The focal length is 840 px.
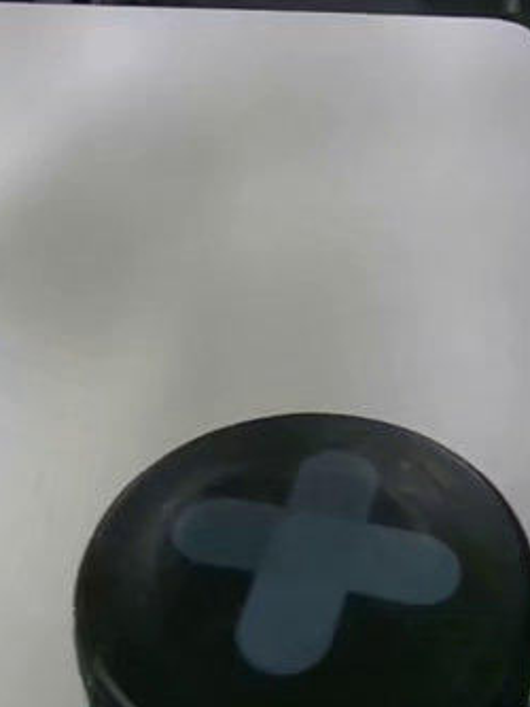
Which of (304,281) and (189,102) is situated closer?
(304,281)

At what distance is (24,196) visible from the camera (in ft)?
1.820

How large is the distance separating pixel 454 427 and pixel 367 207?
0.678 feet

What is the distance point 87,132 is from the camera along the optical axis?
628mm

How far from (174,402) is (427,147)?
30.8 cm

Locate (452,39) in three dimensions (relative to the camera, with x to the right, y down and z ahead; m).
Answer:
(0.168, -0.275, 0.772)

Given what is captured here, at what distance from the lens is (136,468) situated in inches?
14.05

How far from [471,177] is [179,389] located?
27.6 centimetres

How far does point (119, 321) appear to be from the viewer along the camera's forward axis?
444mm

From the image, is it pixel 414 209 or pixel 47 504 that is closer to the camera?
pixel 47 504

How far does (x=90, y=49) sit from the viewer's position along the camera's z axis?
29.96 inches

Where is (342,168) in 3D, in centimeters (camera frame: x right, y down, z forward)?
(5.3, -12.1, 57.6)

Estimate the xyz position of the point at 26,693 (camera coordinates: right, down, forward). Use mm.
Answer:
(-80, 114, 273)

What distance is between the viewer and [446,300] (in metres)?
0.452

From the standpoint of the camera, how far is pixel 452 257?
48.5cm

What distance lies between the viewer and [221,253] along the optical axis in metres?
0.495

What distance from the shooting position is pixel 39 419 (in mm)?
384

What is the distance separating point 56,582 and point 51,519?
0.033 m

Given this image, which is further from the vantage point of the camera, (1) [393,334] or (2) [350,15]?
(2) [350,15]

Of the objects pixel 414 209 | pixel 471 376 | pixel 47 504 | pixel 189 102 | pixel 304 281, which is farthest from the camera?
pixel 189 102

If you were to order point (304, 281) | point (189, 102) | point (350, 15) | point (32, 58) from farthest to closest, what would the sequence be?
point (350, 15), point (32, 58), point (189, 102), point (304, 281)

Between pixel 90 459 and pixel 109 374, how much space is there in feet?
0.189

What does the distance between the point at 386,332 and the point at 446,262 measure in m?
0.077
